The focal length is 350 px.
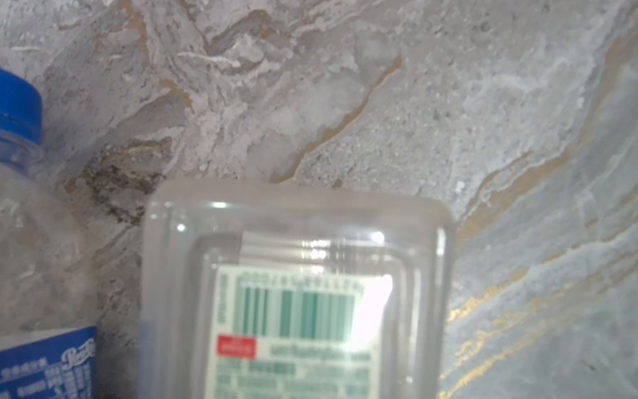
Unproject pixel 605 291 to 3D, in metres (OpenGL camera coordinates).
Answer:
(0.094, -0.029, -0.129)

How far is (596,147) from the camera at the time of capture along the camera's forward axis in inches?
5.30

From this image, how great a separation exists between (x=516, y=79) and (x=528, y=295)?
0.069 metres

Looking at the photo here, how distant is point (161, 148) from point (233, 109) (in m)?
0.029

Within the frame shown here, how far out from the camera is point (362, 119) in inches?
5.05

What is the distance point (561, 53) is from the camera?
0.451ft

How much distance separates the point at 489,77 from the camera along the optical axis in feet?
0.440

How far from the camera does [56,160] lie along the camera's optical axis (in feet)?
0.383

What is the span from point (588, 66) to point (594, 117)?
0.017 m

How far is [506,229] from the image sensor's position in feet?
0.421

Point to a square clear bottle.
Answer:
[292,344]

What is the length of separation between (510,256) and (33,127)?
157 mm

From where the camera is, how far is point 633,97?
0.452 ft

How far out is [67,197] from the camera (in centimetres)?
11.6

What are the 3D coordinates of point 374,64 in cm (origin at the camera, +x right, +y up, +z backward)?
(1.8, 4.4, -13.1)

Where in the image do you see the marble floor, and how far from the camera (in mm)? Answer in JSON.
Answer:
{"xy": [379, 61], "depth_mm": 131}
